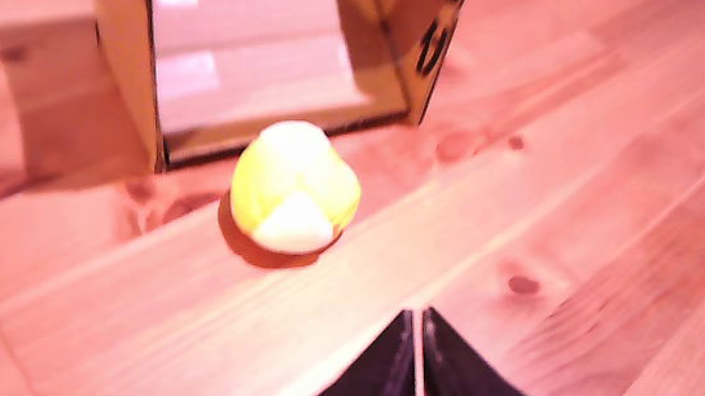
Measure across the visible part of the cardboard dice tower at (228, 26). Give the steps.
True span ≈ 18.1 cm
Edges: (99, 26), (455, 26)
Span in pixels = 455 - 99 = 356 px
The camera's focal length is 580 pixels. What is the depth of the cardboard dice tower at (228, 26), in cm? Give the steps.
Depth = focal length × true span / span in pixels = 580 × 18.1 / 356 = 29.5 cm
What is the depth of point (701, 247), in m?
0.339
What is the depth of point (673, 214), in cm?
35.1
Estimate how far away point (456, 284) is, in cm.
28.5
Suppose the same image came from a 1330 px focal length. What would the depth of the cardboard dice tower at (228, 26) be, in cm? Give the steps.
Depth = focal length × true span / span in pixels = 1330 × 18.1 / 356 = 67.6 cm
